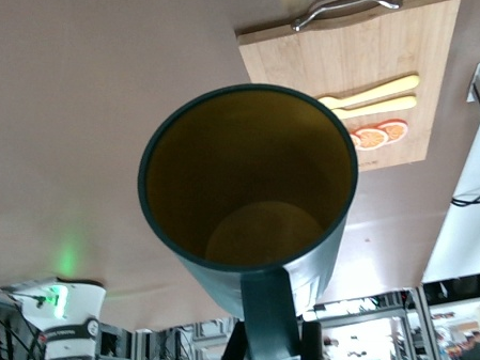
1. If the cup stays put, does the handle need a nudge closer to the camera or farther from the camera to meet it?
farther
2. Is the handle less than 30mm wide from edge to edge? True or false?
True.
3. Does the handle need to move down or up in the image so that it reaches the cup?
up
